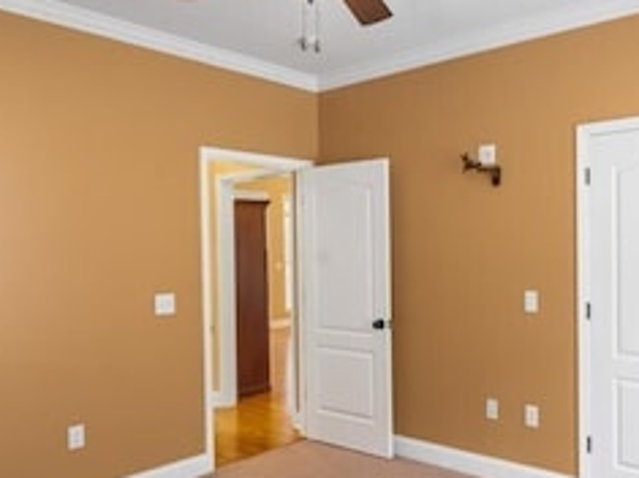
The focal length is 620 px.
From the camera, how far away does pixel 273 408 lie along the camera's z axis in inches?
224

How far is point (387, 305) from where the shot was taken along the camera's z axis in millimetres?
4086

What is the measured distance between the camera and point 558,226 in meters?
3.24

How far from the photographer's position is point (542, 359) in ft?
10.9

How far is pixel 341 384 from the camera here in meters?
4.40

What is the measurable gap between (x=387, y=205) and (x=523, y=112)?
1115 millimetres

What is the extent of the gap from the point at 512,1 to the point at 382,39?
90 centimetres

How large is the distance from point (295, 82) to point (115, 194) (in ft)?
5.00

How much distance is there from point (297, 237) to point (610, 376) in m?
2.46

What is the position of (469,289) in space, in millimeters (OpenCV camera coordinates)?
(969, 314, 3712)

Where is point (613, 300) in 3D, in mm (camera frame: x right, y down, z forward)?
(1577, 324, 3013)

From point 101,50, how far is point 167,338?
168 cm

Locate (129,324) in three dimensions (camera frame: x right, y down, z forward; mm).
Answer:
(-1016, 497, 3818)

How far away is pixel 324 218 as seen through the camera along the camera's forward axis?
14.8 ft

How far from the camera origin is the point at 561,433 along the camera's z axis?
127 inches

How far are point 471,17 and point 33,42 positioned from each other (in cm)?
228

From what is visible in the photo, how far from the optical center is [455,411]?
3788mm

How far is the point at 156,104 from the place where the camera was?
3.93 metres

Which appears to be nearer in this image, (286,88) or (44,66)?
(44,66)

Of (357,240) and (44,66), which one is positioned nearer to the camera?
(44,66)
